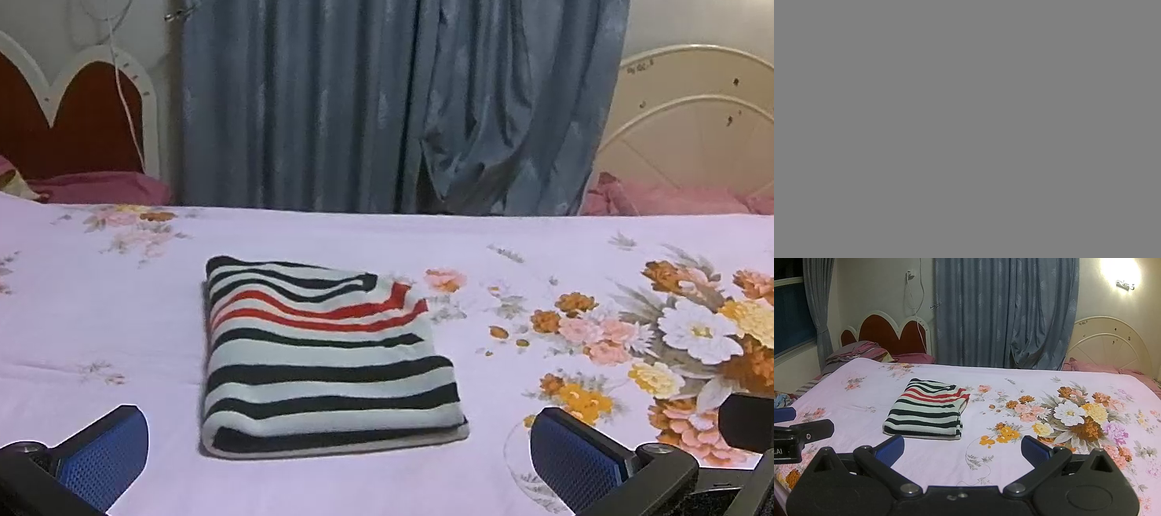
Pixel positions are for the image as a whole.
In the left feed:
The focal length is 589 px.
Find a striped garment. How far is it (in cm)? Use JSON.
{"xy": [322, 357], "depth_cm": 51.4}
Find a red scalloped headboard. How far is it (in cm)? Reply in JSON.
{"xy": [5, 105], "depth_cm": 179.2}
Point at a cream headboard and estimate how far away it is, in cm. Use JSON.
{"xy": [727, 128], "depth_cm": 199.5}
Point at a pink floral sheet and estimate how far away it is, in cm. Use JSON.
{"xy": [696, 325], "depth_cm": 66.4}
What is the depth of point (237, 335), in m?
0.521
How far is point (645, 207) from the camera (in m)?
1.937
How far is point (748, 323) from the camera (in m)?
0.664
